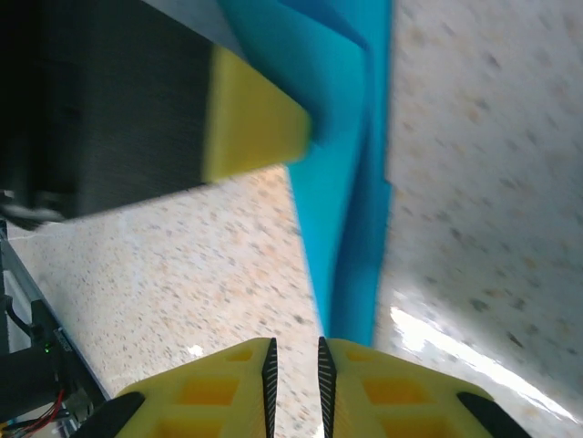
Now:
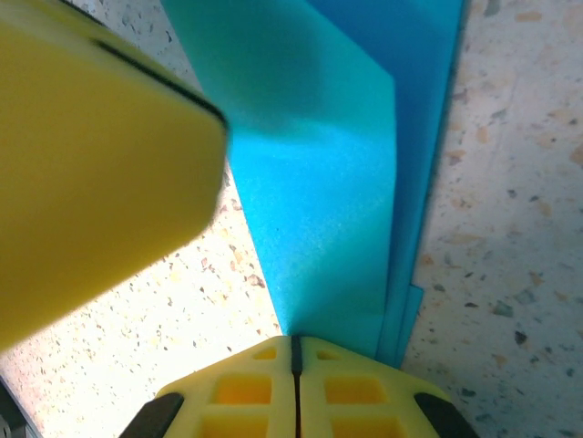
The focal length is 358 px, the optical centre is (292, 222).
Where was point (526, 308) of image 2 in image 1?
[456, 213]
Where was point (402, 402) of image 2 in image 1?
on the gripper
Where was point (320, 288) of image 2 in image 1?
[334, 224]
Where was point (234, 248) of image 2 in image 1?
[278, 210]
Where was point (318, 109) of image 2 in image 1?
[329, 107]
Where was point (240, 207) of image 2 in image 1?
[282, 180]
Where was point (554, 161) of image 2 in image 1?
[459, 120]
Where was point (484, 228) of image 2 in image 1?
[427, 166]
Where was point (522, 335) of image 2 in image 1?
[456, 231]
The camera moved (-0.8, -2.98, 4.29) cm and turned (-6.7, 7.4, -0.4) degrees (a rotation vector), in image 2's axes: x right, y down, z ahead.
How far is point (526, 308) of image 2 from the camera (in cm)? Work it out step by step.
Same point in image 1: (456, 213)
Lens distortion: small
Corrected for the turn = (456, 213) rotated by (6.7, -7.4, 0.4) degrees = (404, 173)
Parallax in y = 173 - 308 = -135 px
Pixels from centre = 173 - 222 = -49 px
Depth = (focal length · move down - pixels from centre · move ahead) / parallax = (358 · (-2.98) - (-49) · 4.29) / (-135) = (-1066.84 - (-210.21)) / (-135) = -856.63 / (-135) = 6.3 cm
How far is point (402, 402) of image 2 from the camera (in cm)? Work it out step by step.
Same point in image 1: it moves with the camera, so can't triangulate
Estimated depth ≈ 5.9 cm
